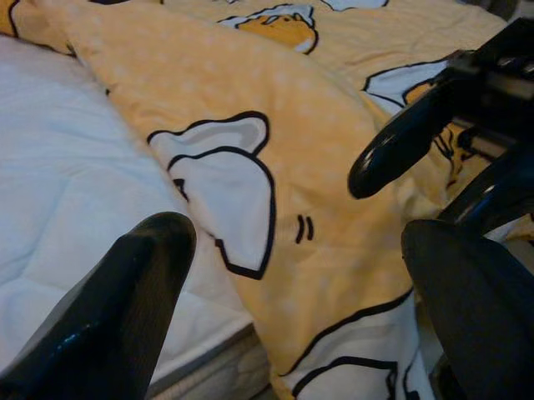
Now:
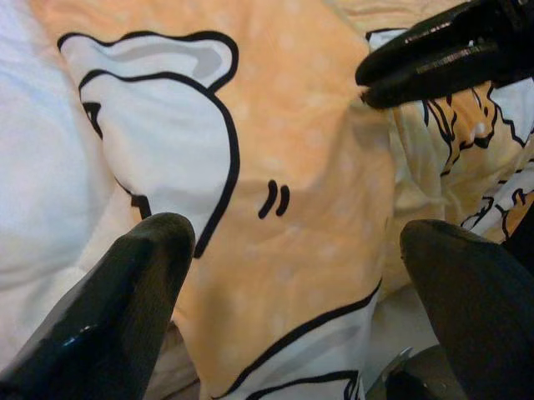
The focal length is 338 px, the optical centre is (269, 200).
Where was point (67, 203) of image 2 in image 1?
hidden
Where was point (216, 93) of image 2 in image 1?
[258, 156]
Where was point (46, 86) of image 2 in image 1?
[144, 169]
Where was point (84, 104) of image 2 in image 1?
[174, 181]
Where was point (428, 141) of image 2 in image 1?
[432, 163]
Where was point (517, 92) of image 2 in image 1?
hidden
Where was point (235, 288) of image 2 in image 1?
[288, 295]
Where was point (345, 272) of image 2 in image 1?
[369, 277]
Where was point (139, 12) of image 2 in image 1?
[197, 106]
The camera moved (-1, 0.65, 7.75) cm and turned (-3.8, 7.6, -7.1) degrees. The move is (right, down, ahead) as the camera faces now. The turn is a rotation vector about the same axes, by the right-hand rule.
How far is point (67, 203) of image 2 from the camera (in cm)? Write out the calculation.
Match in image 1: hidden, so can't triangulate
Depth by eye ~ 17.6 cm
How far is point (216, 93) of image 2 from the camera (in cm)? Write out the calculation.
Match in image 1: (258, 156)
Lens distortion: small
With the camera's turn undone = (258, 156) rotated by (3.8, -7.6, 7.1) degrees = (219, 128)
Disparity in y = 128 - 93 = 35 px
Pixels from centre = 128 - 200 = -72 px
Depth = (focal length * move down - pixels from centre * move ahead) / disparity = (338 * 0.65 - (-72) * 7.75) / 35 = (219.7 - (-558)) / 35 = 777.7 / 35 = 22.2 cm
